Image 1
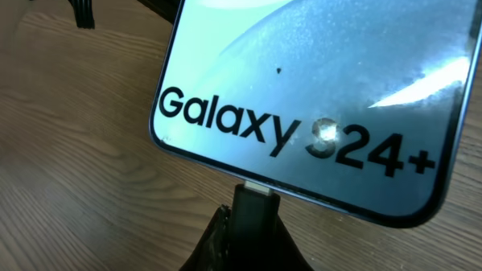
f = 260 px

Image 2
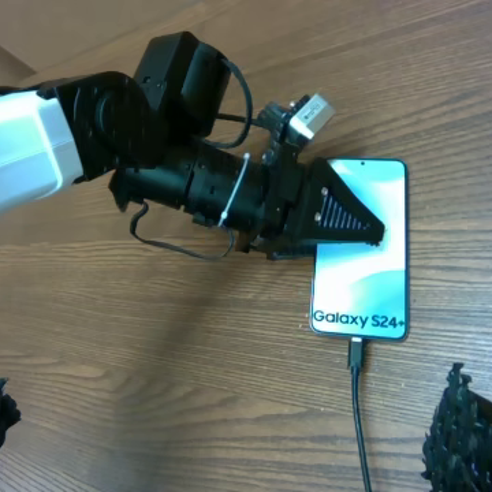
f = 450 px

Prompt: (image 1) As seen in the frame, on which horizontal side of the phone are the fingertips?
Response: left

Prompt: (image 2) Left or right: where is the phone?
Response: right

